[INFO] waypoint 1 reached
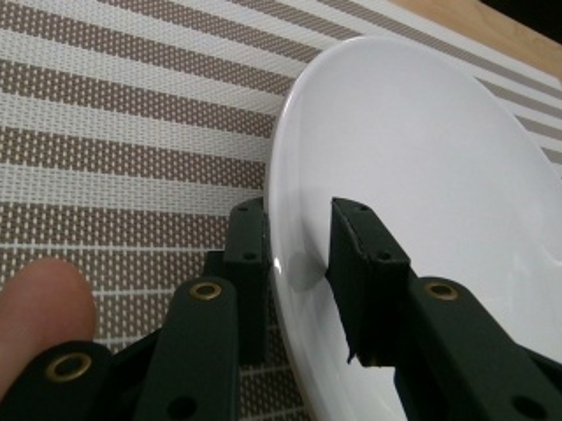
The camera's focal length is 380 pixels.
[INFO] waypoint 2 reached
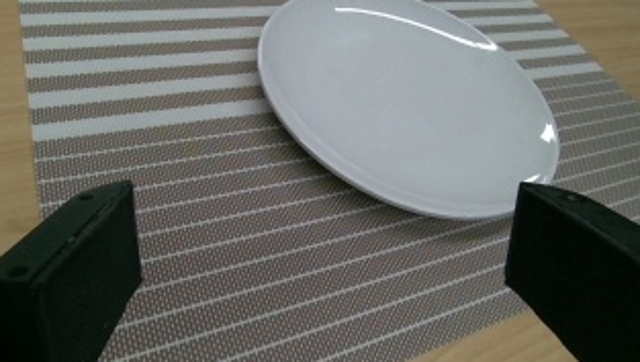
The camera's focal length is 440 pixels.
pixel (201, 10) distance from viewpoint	30.2 cm
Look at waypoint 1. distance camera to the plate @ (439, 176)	19.3 cm
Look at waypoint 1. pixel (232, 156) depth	14.0 cm
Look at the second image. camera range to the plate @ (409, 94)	30.9 cm
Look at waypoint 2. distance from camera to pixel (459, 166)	28.0 cm
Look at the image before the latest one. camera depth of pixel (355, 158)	16.0 cm
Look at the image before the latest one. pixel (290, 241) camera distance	9.7 cm
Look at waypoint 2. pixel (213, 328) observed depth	18.3 cm
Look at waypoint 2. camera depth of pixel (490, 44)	34.7 cm
